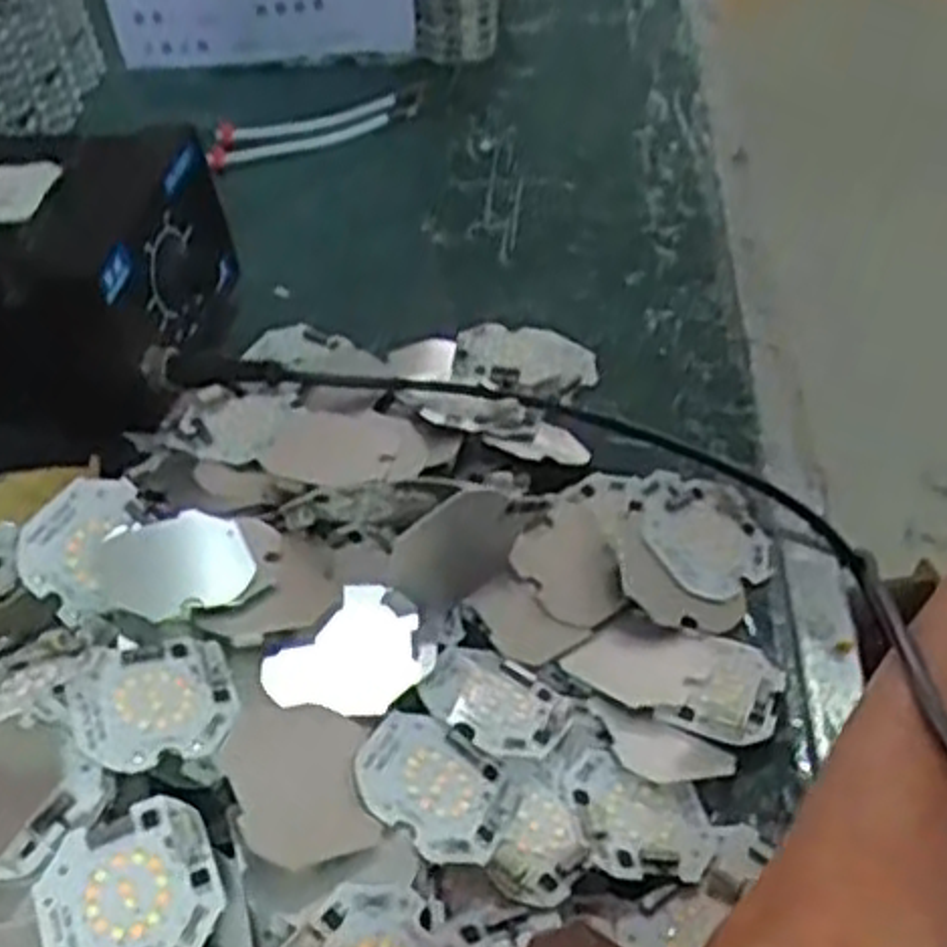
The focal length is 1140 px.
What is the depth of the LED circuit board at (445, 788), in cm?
33.2
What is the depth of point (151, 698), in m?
0.330
